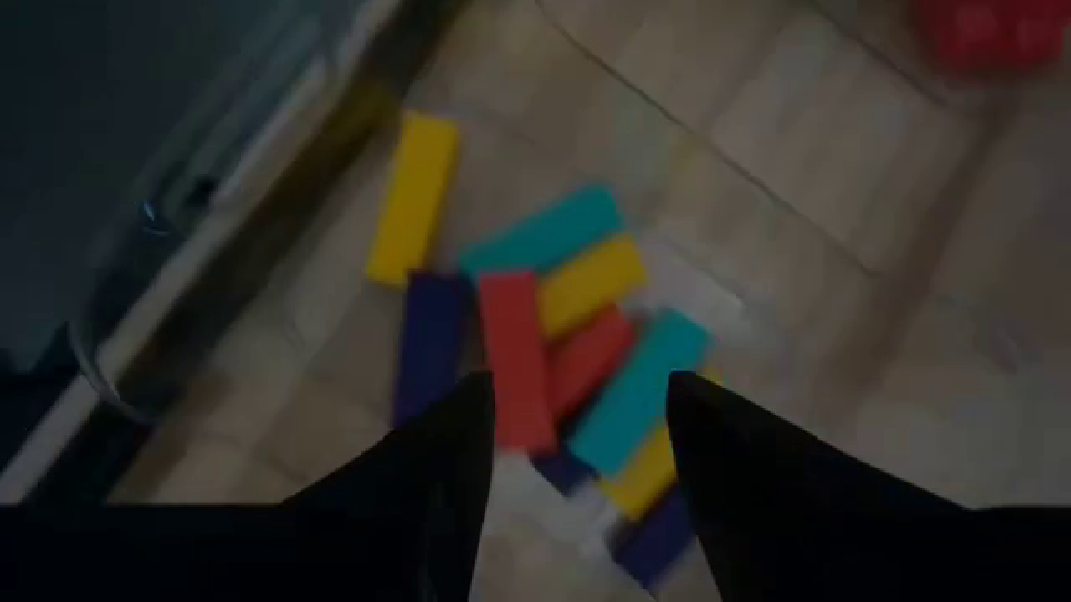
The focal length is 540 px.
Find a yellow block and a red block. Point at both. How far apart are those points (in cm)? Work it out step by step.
Yellow block: pixel (425, 153), depth ~ 23.3 cm
Red block: pixel (526, 433), depth ~ 22.2 cm
Offset in the image plane ~ 12.6 cm
Depth offset = 23.3 - 22.2 = 1.1 cm
Distance = sqrt(offset in the image plane**2 + depth offset**2) = sqrt(12.6**2 + 1.1**2) = 12.6 cm
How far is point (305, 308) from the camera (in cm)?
24.7
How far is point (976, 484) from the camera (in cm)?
27.3
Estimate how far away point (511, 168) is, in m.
0.255
